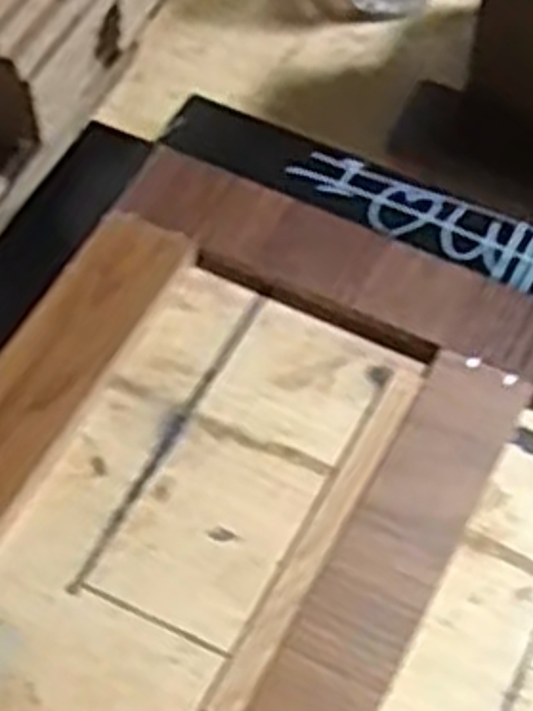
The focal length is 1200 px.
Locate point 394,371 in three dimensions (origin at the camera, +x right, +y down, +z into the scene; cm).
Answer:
(7.7, 1.0, 72.0)

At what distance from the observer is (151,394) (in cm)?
72.6

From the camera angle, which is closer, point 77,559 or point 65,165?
point 77,559

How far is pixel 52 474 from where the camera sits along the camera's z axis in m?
0.691

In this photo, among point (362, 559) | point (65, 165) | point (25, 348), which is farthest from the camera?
point (65, 165)

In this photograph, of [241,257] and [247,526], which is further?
[241,257]

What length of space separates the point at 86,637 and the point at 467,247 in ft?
1.107

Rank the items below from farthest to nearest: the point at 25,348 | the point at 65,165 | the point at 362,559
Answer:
the point at 65,165 > the point at 25,348 > the point at 362,559

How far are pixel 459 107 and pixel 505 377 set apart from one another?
8.80 inches

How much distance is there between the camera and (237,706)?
0.612 metres

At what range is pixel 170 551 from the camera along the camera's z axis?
66.9 cm

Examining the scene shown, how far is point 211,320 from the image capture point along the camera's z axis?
76.2cm

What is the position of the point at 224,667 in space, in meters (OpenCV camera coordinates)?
(-0.022, 0.164, 0.626)

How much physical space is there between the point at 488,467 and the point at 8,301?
0.307 m

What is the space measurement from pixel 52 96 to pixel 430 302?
26.4 centimetres

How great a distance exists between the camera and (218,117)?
829 mm

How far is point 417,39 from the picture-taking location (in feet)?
2.877

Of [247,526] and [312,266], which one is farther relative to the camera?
[312,266]

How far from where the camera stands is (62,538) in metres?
0.670

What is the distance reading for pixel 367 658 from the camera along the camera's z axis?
61.8 cm

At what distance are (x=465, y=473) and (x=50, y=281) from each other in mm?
281

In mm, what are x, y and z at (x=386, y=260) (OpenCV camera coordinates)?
(76, -59, 753)

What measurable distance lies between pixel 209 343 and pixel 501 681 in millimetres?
272
